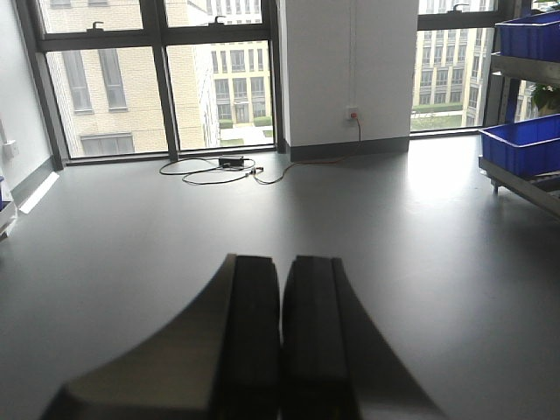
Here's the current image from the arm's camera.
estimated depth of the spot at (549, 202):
1.86 m
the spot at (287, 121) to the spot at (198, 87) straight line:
0.73 m
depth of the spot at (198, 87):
3.23 m
